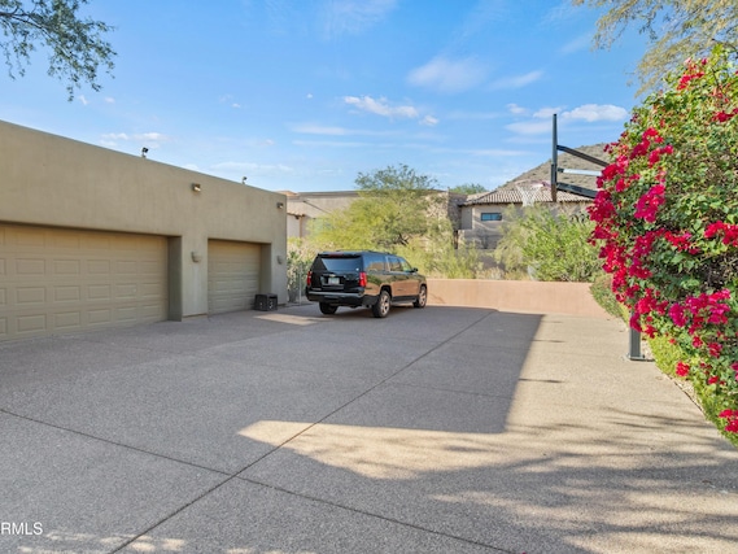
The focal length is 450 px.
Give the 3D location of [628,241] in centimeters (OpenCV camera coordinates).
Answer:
(229, -31, 403)

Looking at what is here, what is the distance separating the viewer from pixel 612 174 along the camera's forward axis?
413 centimetres

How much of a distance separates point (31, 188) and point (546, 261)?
48.0 feet

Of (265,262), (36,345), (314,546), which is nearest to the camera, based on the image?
(314,546)

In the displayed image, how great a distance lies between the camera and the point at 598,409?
4838 millimetres

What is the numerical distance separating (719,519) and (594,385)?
3.22 meters

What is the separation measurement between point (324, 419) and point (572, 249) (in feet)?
45.0

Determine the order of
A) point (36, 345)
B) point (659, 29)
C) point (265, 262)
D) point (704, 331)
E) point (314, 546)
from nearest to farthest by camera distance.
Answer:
1. point (314, 546)
2. point (704, 331)
3. point (36, 345)
4. point (659, 29)
5. point (265, 262)

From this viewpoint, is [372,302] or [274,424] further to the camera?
[372,302]

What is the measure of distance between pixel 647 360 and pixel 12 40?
47.3ft

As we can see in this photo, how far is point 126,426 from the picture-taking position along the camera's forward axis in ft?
13.0

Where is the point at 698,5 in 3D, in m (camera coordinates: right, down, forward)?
(5.99, -4.93, 8.31)

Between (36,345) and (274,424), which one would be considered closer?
(274,424)

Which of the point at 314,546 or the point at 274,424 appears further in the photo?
the point at 274,424

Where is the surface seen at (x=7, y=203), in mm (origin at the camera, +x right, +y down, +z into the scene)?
(-5854, -1196, 7272)

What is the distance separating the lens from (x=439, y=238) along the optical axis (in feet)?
83.0

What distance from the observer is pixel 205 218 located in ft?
37.3

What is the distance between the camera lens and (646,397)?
5.31 meters

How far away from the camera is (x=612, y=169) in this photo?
4.11 meters

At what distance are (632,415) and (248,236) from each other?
1060 cm

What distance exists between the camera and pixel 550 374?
6378mm

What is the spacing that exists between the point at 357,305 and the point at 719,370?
8.69m

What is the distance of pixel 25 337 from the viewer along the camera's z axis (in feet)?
25.8
